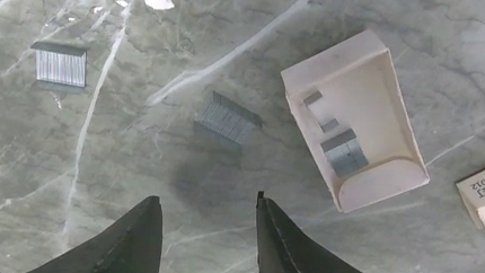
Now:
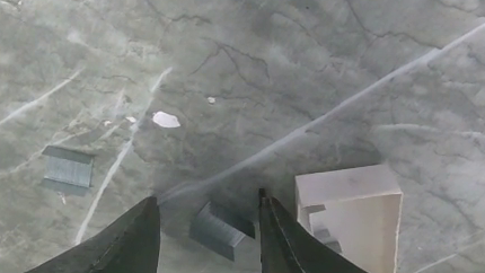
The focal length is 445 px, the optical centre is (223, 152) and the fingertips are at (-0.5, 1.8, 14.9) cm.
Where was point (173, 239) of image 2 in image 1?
[177, 139]
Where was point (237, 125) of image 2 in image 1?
[234, 1]
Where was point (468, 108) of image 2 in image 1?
out of view
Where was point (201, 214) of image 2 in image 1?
[204, 109]
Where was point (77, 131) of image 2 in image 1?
[66, 22]
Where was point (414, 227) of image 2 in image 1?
[428, 107]
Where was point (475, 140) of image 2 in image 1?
out of view
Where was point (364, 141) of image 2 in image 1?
[371, 10]
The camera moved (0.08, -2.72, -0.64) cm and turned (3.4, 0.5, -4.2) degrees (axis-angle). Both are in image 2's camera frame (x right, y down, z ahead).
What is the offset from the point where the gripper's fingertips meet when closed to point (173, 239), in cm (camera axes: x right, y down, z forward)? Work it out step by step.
Match in image 1: (177, 139)
Lens distortion: small
Corrected for the turn = (177, 139) rotated by (-3.4, -0.5, 4.2) degrees = (173, 162)
Disparity in y = 162 - 239 = -77 px
Pixels from centre = 162 - 152 = 10 px
Depth = (focal length × move down - pixels from centre × move ahead) / disparity = (445 × (-2.72) - 10 × (-0.64)) / (-77) = (-1210.4 - (-6.4)) / (-77) = -1204 / (-77) = 15.6 cm
Right of the camera = (x - centre x) × depth / focal length = (173 - 223) × 15.6 / 445 = -1.8 cm
Down from the camera = (y - centre y) × depth / focal length = (239 - 152) × 15.6 / 445 = 3.0 cm
From the fingertips = (right, down, depth) - fingertips = (-1.8, 3.0, 15.6) - (-0.5, 1.8, 14.9) = (-1.3, 1.2, 0.7) cm
Between the fingers? maybe
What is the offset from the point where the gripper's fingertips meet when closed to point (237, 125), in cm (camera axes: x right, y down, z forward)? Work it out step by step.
Match in image 1: (234, 1)
Lens distortion: small
Corrected for the turn = (234, 1) rotated by (-3.4, -0.5, 4.2) degrees = (240, 31)
Disparity in y = 31 - 125 = -94 px
Pixels from centre = 31 - 152 = -121 px
Depth = (focal length × move down - pixels from centre × move ahead) / disparity = (445 × (-2.72) - (-121) × (-0.64)) / (-94) = (-1210.4 - 77.44) / (-94) = -1287.84 / (-94) = 13.7 cm
Right of the camera = (x - centre x) × depth / focal length = (237 - 223) × 13.7 / 445 = 0.4 cm
Down from the camera = (y - centre y) × depth / focal length = (125 - 152) × 13.7 / 445 = -0.8 cm
From the fingertips = (right, down, depth) - fingertips = (0.4, -0.8, 13.7) - (-0.5, 1.8, 14.9) = (0.9, -2.6, -1.2) cm
Between the fingers? no
